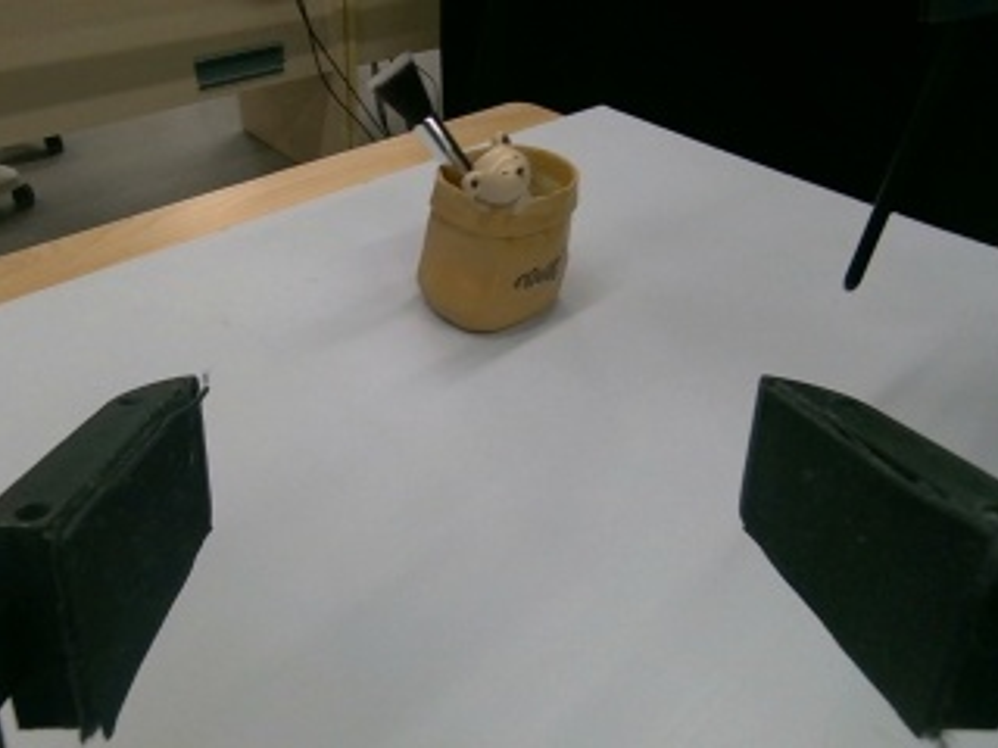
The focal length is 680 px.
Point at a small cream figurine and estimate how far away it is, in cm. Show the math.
Pixel: (494, 182)
Endpoints: (477, 203), (524, 157)
Size in pixels = sqrt((524 - 477)^2 + (203 - 157)^2) = 66 px
True size: about 3.0 cm
Depth = focal length * true size / size in pixels = 680 * 3.0 / 66 = 30.9 cm
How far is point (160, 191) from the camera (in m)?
1.856
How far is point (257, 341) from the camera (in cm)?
37.0
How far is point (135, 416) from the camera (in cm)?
8.3
